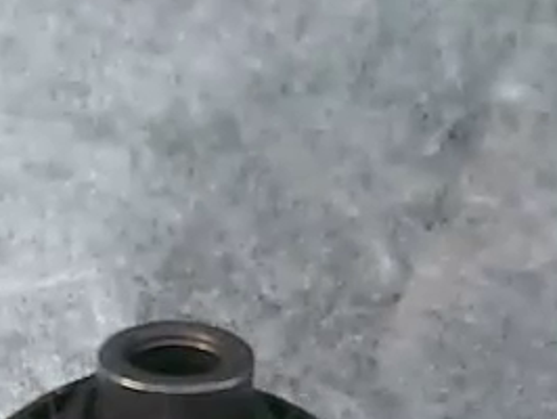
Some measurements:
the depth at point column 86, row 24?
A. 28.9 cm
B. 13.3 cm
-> B. 13.3 cm
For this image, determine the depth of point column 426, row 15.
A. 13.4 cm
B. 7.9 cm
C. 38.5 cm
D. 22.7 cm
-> A. 13.4 cm
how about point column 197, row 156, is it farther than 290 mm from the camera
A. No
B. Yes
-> A. No
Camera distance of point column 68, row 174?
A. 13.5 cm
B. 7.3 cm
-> A. 13.5 cm
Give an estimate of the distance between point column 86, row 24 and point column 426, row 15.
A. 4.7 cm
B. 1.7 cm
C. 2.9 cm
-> A. 4.7 cm
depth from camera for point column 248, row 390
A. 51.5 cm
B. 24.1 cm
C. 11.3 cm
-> C. 11.3 cm
